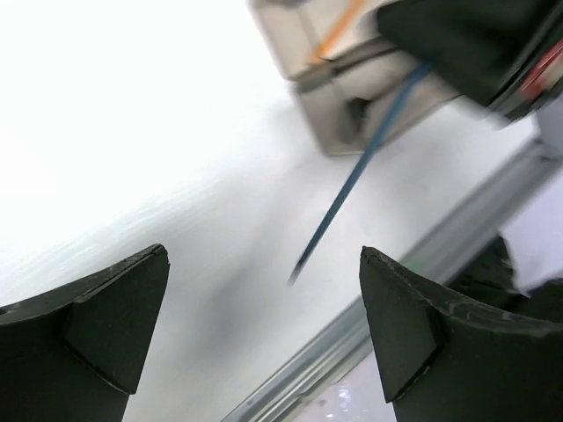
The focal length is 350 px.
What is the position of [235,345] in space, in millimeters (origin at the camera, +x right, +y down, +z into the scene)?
(-36, 119, 314)

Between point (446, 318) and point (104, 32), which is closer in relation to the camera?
point (446, 318)

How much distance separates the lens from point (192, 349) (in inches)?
11.72

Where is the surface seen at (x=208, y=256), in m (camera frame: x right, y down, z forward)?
(-0.057, 0.036, 0.295)

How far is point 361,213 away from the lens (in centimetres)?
35.9

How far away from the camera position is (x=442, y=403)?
0.251 feet

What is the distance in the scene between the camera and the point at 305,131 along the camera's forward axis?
0.322 metres

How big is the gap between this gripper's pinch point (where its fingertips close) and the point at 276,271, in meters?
0.179

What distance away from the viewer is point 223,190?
295 mm

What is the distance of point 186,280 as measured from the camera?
0.949 ft

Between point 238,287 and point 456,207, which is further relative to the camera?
point 456,207

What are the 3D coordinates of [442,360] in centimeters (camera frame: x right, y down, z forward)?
(3.7, 3.2, 7.4)

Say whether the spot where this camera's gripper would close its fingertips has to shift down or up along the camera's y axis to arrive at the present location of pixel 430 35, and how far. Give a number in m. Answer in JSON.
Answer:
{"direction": "up", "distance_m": 0.106}

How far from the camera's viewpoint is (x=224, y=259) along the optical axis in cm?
30.1

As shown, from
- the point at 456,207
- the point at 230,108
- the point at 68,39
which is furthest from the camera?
the point at 456,207

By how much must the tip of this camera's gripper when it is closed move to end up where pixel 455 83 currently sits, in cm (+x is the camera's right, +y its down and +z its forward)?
(9.4, -8.1, 1.8)

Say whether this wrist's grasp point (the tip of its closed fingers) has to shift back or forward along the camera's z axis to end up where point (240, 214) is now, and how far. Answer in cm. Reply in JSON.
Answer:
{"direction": "forward", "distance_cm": 15.4}

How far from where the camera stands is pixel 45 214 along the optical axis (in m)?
0.241

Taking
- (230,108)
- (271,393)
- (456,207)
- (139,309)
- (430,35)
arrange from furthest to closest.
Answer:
(456,207) → (271,393) → (230,108) → (430,35) → (139,309)

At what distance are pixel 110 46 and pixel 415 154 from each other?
0.311 meters

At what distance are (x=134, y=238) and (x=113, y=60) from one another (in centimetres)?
13.3

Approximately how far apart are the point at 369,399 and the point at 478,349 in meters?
0.380

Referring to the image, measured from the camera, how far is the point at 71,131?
0.243m

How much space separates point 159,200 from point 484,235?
1.295 ft

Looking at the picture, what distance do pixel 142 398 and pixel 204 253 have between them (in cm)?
13.0

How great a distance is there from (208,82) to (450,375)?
0.880ft
